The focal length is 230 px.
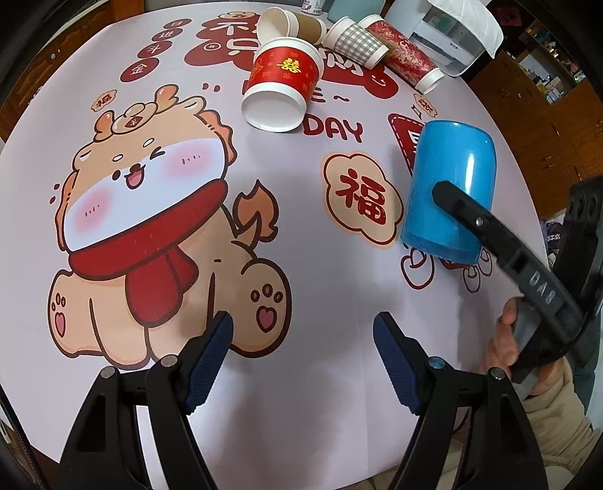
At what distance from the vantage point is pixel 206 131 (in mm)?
174

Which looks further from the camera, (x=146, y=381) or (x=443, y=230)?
(x=443, y=230)

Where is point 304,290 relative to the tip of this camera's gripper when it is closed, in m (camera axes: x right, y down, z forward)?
(0.003, -0.010, 0.033)

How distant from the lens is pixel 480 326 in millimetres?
206

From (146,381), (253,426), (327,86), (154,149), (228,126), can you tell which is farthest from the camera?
(327,86)

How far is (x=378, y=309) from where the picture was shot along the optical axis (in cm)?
17.5

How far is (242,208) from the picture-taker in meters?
0.166

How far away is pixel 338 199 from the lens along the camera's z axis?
0.189m

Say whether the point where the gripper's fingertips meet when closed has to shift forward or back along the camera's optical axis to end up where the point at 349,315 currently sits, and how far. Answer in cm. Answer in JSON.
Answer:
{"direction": "forward", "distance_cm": 3.7}

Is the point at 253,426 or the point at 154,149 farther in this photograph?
the point at 154,149

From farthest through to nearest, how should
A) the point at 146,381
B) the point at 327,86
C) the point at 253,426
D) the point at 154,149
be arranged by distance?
the point at 327,86
the point at 154,149
the point at 253,426
the point at 146,381

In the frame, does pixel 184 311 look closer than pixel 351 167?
Yes

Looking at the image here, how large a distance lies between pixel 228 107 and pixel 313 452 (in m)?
0.314

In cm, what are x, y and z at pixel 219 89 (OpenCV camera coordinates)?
(-8.7, -17.8, 19.1)

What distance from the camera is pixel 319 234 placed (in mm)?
177

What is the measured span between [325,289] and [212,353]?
9.9 centimetres

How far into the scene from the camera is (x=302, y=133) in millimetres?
199

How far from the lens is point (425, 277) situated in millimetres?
196

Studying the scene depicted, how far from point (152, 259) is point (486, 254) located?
1.204ft

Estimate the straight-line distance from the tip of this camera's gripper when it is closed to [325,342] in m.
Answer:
0.043

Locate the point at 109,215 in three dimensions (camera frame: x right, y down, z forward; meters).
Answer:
(-0.151, -0.032, 0.136)

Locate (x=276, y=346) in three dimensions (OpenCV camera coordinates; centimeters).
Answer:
(-1.6, 6.2, 14.9)

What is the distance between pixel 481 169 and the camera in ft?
0.389

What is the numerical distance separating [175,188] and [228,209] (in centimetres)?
4.8

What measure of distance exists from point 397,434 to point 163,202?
0.922ft

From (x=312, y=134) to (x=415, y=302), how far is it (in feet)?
0.601

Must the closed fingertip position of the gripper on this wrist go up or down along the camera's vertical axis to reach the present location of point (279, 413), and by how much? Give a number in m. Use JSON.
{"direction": "down", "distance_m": 0.077}
